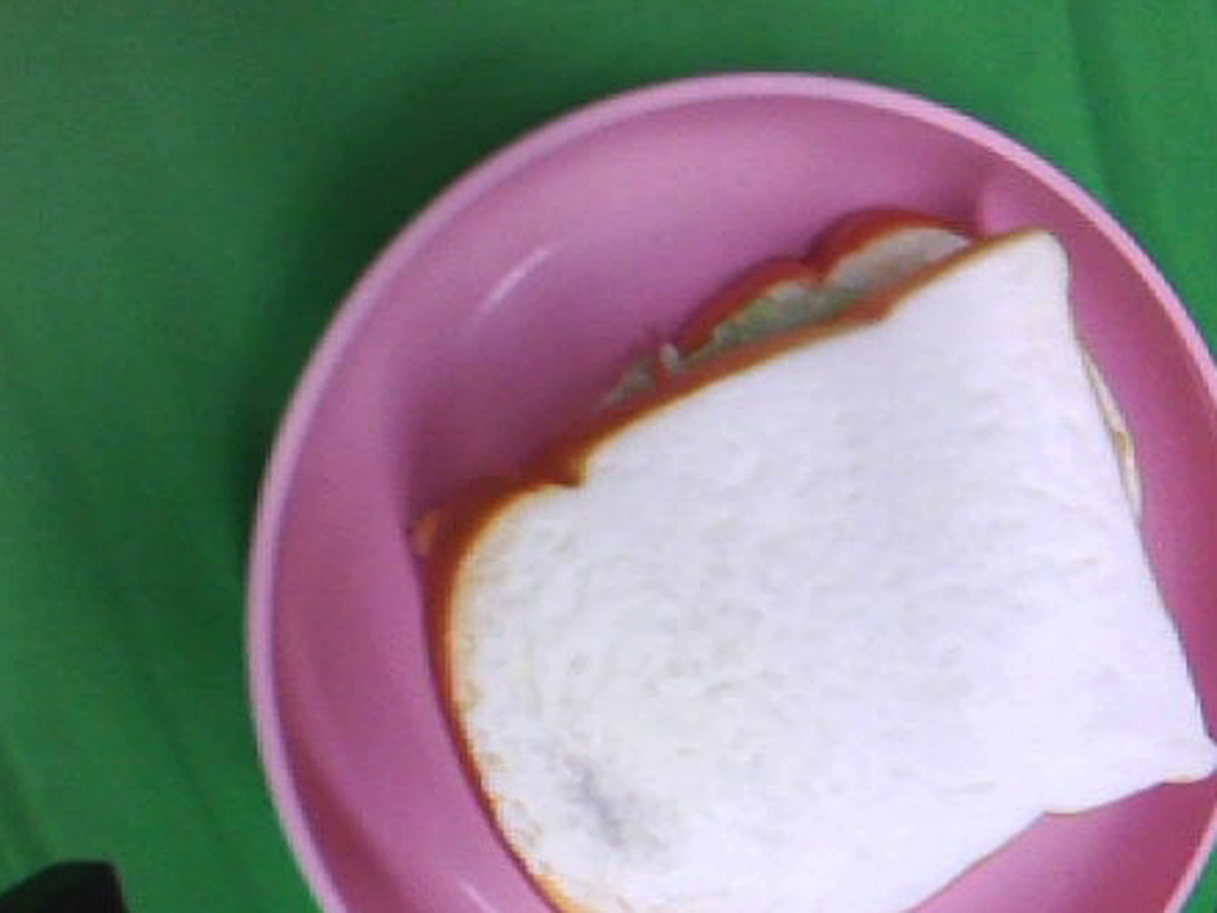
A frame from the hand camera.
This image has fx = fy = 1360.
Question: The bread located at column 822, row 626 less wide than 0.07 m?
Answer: no

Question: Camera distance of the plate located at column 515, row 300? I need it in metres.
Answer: 0.261 m

